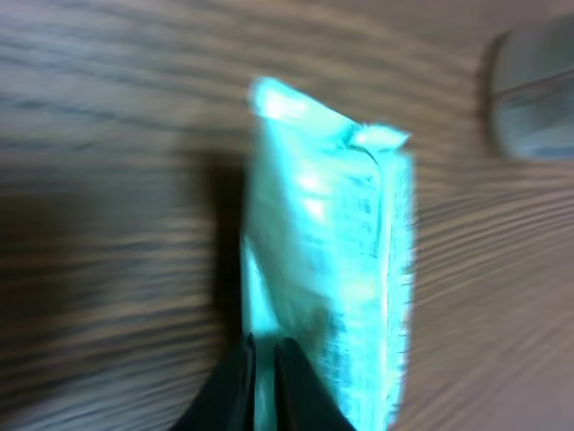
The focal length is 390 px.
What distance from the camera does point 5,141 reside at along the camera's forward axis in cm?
8.3

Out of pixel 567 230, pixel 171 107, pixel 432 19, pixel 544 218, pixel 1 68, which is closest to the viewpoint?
pixel 1 68

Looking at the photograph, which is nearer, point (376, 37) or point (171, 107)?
point (171, 107)

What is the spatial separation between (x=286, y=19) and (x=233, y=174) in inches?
2.14

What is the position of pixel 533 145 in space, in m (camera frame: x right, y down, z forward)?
(0.119, -0.034, 0.190)

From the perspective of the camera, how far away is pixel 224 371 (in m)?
0.073

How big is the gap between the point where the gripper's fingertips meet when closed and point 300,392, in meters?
0.030

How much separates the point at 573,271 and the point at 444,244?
0.173 metres

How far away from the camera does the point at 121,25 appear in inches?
3.78

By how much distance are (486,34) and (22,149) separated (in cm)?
21.1

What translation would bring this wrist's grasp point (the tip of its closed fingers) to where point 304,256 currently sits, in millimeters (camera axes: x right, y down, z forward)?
(8, -26, -13)

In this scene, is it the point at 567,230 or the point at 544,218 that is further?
the point at 567,230

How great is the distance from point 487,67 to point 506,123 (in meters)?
0.033

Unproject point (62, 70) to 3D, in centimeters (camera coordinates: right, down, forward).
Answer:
(-5.3, -3.5, 8.9)

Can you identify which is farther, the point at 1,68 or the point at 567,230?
the point at 567,230

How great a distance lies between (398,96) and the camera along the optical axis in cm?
16.2

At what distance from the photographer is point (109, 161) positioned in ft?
0.317

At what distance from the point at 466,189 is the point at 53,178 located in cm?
18.2

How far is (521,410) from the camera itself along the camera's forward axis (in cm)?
25.7

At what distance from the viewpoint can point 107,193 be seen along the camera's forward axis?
0.318 feet

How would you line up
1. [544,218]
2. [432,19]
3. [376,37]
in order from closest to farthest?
1. [376,37]
2. [432,19]
3. [544,218]

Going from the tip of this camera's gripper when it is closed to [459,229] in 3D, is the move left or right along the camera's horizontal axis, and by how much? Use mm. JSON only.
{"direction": "right", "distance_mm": 90}

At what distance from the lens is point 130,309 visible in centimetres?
10.3

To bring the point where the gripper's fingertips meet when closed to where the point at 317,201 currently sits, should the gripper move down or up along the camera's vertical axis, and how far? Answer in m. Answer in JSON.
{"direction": "up", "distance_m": 0.037}

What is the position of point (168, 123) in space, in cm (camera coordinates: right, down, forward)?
(-3.3, -2.5, 10.5)

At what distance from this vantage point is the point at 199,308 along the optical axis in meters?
0.115

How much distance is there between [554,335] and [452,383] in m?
0.128
